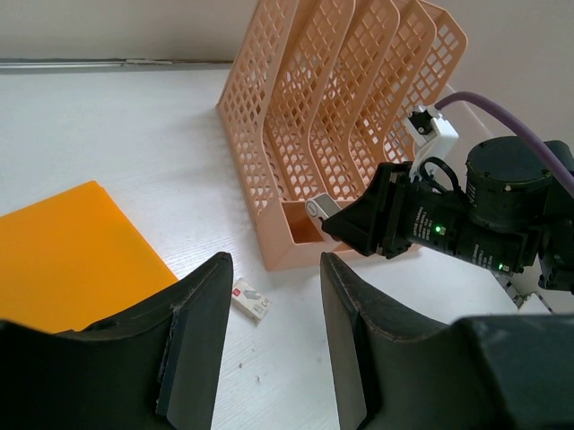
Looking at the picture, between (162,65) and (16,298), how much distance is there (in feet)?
1.48

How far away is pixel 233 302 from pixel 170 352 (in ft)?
1.26

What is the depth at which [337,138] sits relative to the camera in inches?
24.54

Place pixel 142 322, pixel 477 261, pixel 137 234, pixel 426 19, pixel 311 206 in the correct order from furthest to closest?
pixel 426 19, pixel 311 206, pixel 137 234, pixel 477 261, pixel 142 322

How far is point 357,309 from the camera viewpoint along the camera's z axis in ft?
0.28

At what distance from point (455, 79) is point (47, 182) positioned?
77.2 cm

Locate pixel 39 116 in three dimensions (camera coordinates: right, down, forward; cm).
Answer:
(-33.5, -13.8, 46.5)

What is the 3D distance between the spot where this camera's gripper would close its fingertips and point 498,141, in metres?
0.22

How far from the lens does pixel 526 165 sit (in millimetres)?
253

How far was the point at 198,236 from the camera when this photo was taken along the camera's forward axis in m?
0.48

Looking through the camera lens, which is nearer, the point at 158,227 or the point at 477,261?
the point at 477,261

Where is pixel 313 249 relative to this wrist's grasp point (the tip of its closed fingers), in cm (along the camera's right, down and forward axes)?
(3.8, 2.3, 31.8)

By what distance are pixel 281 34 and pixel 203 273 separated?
0.41 meters

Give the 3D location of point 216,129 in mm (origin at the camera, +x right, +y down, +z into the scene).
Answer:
(-124, -154, 595)

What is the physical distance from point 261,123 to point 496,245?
0.33 m

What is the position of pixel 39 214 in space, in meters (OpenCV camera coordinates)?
(-0.281, -0.006, 0.391)

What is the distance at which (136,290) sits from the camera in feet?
1.19

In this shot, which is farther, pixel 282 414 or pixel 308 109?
pixel 308 109

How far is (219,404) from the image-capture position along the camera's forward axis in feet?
1.27

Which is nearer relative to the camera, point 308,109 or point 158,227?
point 158,227

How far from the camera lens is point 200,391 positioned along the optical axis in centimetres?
9.7

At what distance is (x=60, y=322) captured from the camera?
329mm

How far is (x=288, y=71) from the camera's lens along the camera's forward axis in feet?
1.84

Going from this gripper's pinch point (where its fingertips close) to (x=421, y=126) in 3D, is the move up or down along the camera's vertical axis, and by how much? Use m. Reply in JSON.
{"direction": "up", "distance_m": 0.105}

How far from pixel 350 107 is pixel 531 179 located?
37.3 cm

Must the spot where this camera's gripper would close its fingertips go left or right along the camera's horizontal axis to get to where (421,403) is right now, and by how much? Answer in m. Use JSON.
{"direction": "right", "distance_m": 0.023}

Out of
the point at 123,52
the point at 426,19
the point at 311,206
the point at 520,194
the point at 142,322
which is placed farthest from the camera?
the point at 123,52
